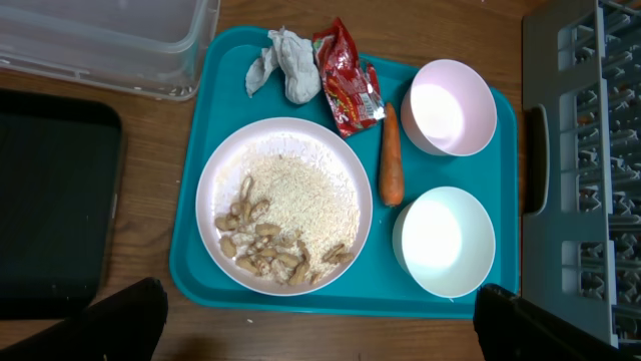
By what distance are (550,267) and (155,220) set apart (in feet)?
1.504

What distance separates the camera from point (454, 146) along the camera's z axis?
417 mm

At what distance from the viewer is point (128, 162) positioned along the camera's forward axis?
1.070ft

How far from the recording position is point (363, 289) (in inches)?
14.45

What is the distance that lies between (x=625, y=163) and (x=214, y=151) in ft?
1.854

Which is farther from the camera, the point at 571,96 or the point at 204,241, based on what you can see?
the point at 571,96

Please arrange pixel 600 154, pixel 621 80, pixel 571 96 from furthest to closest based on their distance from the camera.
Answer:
pixel 621 80, pixel 571 96, pixel 600 154

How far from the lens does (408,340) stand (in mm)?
374

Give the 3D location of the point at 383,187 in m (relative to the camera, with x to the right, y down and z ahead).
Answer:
(0.070, 0.006, 0.371)

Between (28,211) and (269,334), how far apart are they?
255 millimetres

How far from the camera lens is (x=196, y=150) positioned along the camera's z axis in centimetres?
33.3

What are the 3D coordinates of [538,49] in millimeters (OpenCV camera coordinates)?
(315, -191, 467)

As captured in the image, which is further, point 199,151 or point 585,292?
point 585,292

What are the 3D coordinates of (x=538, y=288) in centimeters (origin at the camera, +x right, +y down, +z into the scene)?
(27.4, 13.5, 40.7)

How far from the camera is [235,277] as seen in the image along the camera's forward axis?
314 mm

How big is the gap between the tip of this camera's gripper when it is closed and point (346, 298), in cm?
28.3

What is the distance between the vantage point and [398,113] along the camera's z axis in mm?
415

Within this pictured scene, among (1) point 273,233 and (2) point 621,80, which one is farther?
(2) point 621,80

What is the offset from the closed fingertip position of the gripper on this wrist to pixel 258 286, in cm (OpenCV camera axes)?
(-6.1, 7.0, 22.7)

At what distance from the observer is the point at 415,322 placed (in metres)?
0.380

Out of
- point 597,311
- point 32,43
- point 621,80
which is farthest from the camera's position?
point 621,80

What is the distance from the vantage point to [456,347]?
38.8 cm

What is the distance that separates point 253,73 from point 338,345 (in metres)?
0.311

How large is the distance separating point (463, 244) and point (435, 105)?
0.584ft

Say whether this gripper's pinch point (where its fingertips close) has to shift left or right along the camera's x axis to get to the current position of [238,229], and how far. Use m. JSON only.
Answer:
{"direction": "left", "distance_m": 0.084}

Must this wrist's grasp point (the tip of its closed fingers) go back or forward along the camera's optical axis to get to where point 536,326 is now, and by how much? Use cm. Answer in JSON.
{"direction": "back", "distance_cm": 2.5}

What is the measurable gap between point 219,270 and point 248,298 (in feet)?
0.134
